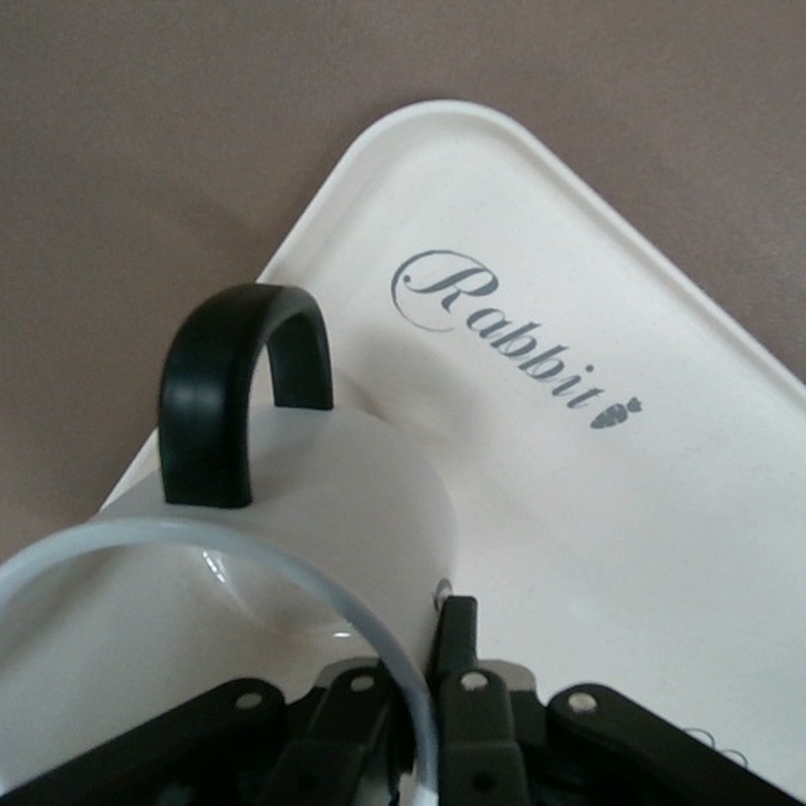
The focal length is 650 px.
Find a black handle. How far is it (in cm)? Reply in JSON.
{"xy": [209, 370], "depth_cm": 11.1}
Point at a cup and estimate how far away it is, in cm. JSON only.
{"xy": [282, 549], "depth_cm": 10.9}
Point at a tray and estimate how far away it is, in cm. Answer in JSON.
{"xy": [685, 541], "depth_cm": 22.5}
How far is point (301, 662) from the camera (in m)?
0.198
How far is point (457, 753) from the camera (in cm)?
9.1
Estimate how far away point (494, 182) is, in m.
0.183
